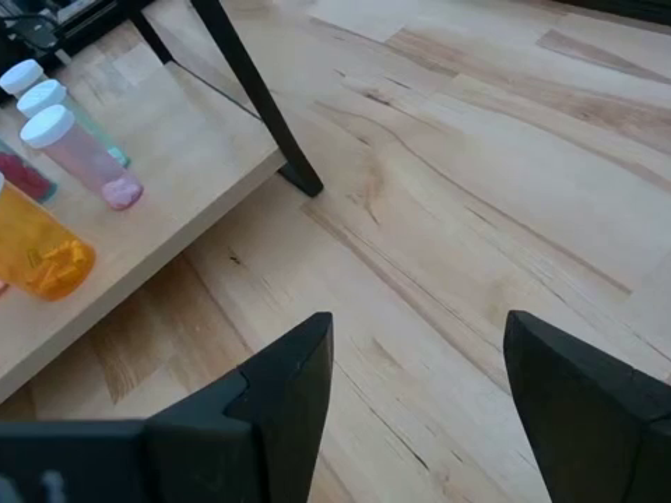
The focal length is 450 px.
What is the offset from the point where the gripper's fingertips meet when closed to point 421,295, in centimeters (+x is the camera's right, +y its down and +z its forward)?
(2.4, 0.3, 12.1)

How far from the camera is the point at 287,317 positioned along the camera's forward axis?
0.827ft

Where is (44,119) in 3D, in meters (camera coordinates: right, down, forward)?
(-0.153, -0.070, 0.253)

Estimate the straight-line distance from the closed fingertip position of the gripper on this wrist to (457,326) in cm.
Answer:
11.3

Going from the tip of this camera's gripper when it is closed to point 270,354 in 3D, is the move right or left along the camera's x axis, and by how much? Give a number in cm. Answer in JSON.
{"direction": "left", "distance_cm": 3.1}

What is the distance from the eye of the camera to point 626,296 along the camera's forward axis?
0.19 meters

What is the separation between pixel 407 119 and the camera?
0.31 m

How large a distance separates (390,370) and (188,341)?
12.4 cm

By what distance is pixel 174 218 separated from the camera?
271 mm

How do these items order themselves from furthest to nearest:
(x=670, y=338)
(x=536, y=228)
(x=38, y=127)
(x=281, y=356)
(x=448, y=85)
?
(x=448, y=85)
(x=38, y=127)
(x=536, y=228)
(x=670, y=338)
(x=281, y=356)

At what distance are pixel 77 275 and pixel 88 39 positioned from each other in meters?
0.53

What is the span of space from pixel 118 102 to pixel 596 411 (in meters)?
0.41

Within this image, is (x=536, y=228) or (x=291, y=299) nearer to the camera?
(x=536, y=228)

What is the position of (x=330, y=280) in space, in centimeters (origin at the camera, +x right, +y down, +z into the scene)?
(-0.2, 1.6, 25.6)

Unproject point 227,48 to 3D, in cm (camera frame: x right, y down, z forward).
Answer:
(-5.3, -10.0, 23.0)

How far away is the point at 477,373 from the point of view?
196 mm

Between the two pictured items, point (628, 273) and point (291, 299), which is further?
point (291, 299)

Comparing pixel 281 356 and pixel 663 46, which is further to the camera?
pixel 663 46

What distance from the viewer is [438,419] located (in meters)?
0.19

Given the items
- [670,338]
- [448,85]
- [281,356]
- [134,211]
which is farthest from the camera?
[448,85]

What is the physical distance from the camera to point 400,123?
0.31m

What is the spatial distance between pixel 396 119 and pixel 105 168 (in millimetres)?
185

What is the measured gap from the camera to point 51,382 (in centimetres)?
29.1

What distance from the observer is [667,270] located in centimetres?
18.9

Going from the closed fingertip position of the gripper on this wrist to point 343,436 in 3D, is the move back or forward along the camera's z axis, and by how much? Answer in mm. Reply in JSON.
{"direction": "forward", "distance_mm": 96}

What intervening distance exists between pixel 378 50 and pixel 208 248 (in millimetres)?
209

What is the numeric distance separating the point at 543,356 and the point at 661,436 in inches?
1.21
